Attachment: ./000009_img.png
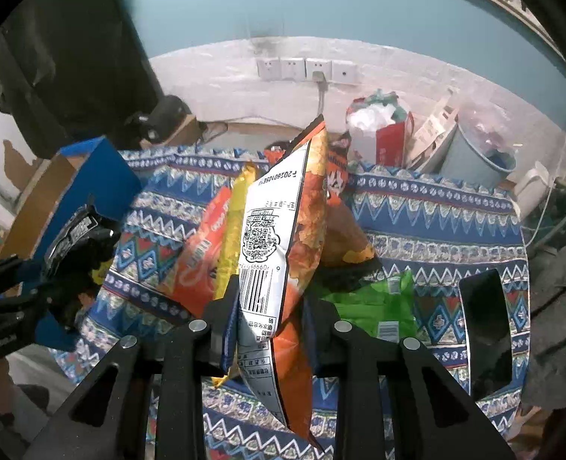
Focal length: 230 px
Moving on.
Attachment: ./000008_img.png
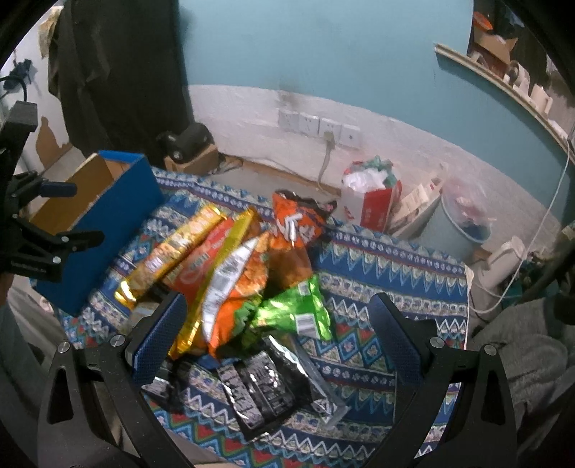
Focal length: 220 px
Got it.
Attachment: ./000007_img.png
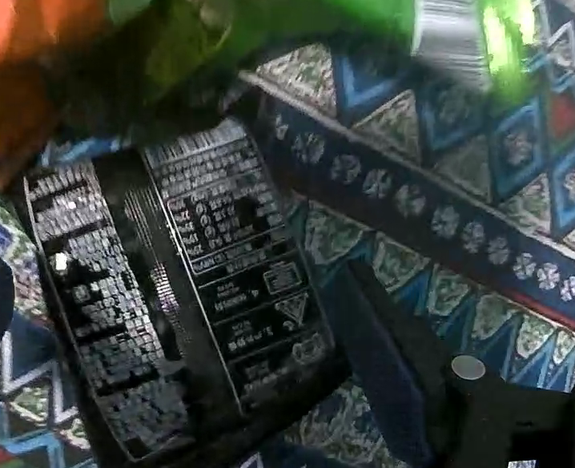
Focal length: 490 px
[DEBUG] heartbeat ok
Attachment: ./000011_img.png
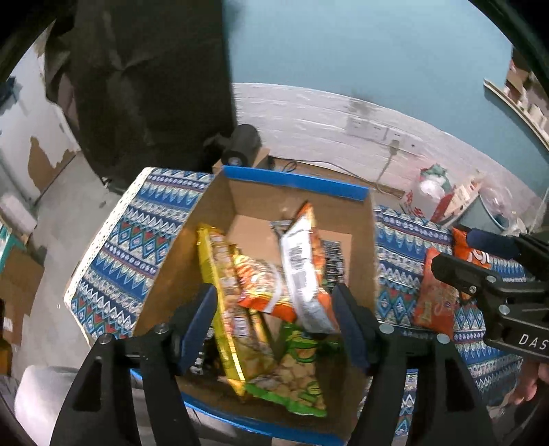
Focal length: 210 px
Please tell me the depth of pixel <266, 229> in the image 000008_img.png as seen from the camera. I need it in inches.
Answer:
Approximately 14.7 inches.
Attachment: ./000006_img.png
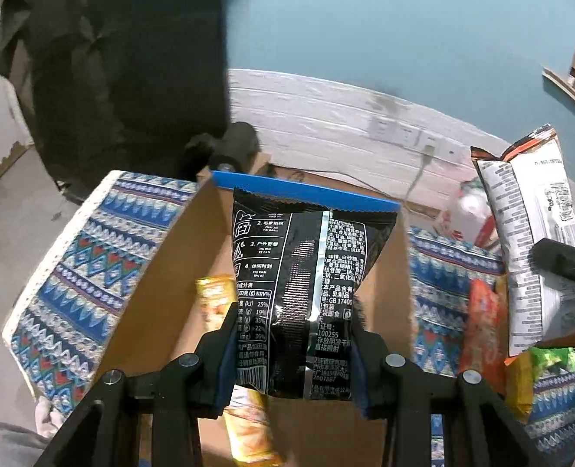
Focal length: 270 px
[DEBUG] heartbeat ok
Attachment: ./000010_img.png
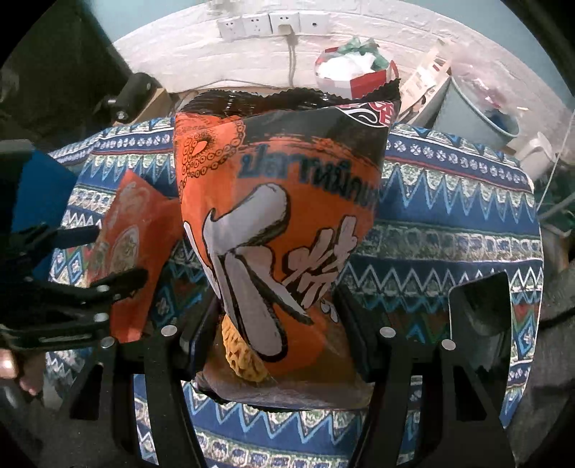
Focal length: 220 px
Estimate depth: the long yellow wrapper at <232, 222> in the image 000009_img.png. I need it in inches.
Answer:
Approximately 8.5 inches.
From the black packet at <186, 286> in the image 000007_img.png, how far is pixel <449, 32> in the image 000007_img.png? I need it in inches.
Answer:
Approximately 3.7 inches.
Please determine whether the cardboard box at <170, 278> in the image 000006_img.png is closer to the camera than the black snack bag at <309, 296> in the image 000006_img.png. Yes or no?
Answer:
No.
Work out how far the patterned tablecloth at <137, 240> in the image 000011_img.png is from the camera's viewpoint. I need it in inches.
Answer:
Approximately 14.3 inches.
